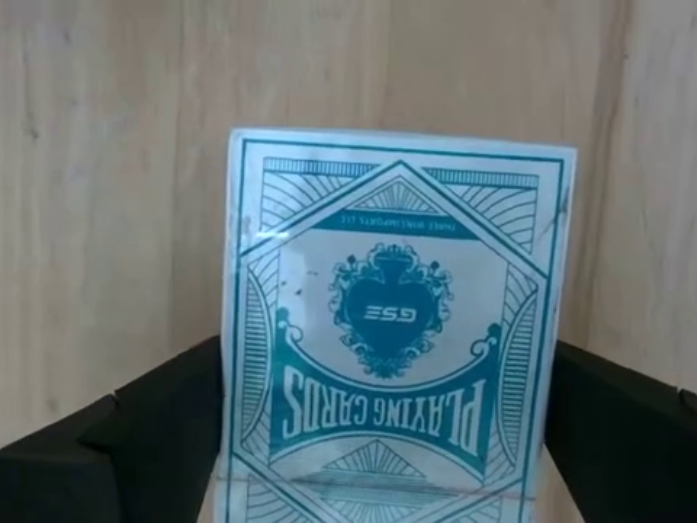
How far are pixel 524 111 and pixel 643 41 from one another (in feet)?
0.086

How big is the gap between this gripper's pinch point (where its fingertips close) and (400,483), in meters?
0.033

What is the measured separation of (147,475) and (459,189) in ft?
0.212

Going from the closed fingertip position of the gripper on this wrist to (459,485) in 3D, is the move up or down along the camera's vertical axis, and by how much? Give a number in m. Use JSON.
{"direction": "down", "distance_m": 0.020}

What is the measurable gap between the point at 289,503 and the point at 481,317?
0.156 feet

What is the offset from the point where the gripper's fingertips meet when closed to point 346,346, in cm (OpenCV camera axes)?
(-0.6, -0.6, -2.9)

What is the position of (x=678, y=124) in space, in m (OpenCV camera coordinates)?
(0.065, -0.027, 0.095)

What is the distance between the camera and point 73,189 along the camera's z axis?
0.096 meters

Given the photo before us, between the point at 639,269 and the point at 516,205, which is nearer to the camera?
the point at 516,205

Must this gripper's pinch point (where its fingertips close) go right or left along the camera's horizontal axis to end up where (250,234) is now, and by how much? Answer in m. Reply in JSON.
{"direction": "left", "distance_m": 0.022}

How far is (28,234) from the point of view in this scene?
0.097 m

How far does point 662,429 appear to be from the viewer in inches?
2.64

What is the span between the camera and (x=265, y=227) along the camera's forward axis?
7.9 centimetres

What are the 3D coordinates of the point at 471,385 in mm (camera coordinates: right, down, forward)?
(21, 21, 81)

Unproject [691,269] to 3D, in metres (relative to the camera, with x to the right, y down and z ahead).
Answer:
(0.070, 0.002, 0.098)

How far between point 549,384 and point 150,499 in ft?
0.221

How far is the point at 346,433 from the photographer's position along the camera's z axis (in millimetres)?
82

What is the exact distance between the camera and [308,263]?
0.260ft

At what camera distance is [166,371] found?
0.271ft

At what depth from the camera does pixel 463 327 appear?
0.263ft

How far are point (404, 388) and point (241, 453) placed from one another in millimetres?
31

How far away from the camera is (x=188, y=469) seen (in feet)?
0.255
